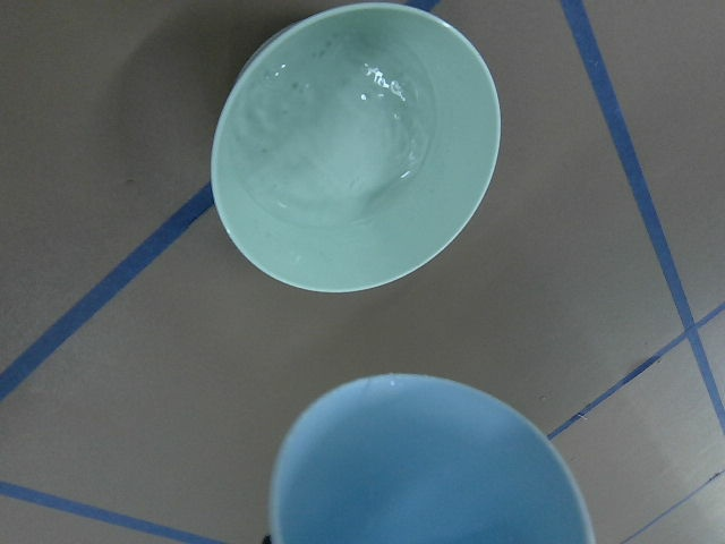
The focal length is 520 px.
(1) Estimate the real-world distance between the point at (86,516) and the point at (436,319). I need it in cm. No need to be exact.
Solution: 25 cm.
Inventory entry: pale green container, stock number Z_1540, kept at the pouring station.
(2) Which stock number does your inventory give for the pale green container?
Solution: The stock number for the pale green container is Z_1540.
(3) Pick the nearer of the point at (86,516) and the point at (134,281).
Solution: The point at (134,281).
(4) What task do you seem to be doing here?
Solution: Pouring between containers
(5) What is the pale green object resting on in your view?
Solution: A brownish surface with blue lines
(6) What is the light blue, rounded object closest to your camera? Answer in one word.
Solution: Cup
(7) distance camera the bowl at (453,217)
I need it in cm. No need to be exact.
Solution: 24 cm.
